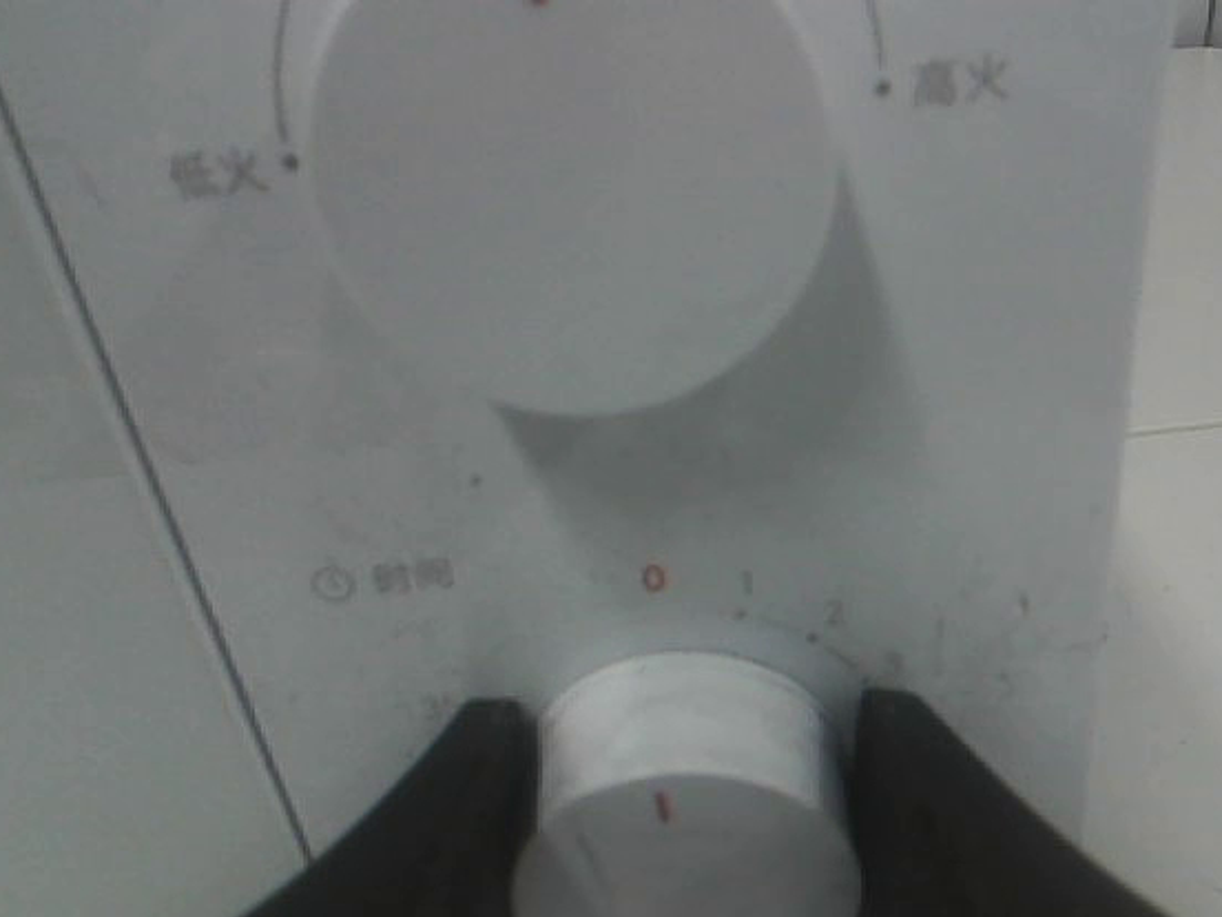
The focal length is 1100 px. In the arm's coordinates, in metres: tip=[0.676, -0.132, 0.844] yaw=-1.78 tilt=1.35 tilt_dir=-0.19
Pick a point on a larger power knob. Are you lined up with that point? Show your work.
Larger power knob: at (570, 202)
Going straight down, the gripper lands at: (683, 776)
Offset right in the picture ≈ -0.002 m
Offset up in the picture ≈ -0.008 m, ignoring height (the point only appears above the landing spot because of the viewpoint)
Picture right, in the arm's axes = (cos(yaw), sin(yaw)) = (cos(-1.78), sin(-1.78)) = (-0.208, -0.978)
Picture up, in the arm's axes = (-sin(yaw), cos(yaw)) = (0.978, -0.208)
Move = offset right × picture right + offset up × picture up = -0.002 × (-0.208, -0.978) + (-0.008) × (0.978, -0.208) = (-0.007, 0.004) m
New position = tip + move = (0.676, -0.132) + (-0.007, 0.004) = (0.669, -0.128) m
Length of the move = √((-0.007)² + 0.004²) = 0.008 m
Lined up (within 0.02 m)? 0.008 < 0.02, so yes
